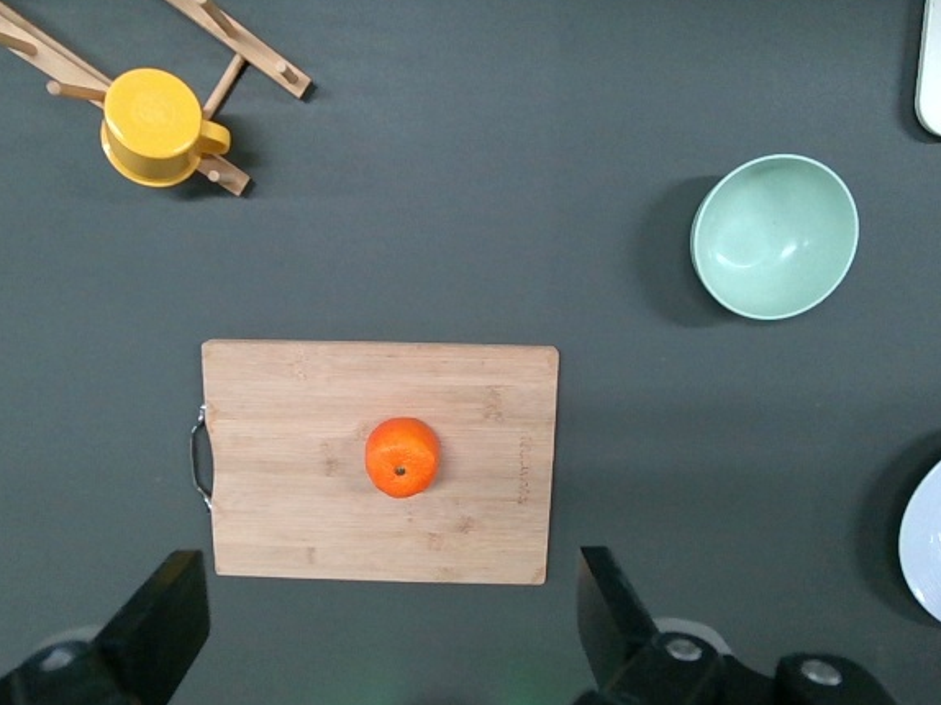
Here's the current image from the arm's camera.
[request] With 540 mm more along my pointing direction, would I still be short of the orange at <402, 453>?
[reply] No
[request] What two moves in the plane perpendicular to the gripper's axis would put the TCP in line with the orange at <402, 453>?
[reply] Left by 18 mm, down by 60 mm
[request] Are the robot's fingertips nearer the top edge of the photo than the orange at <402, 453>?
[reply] No
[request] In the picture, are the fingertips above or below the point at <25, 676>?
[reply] Above
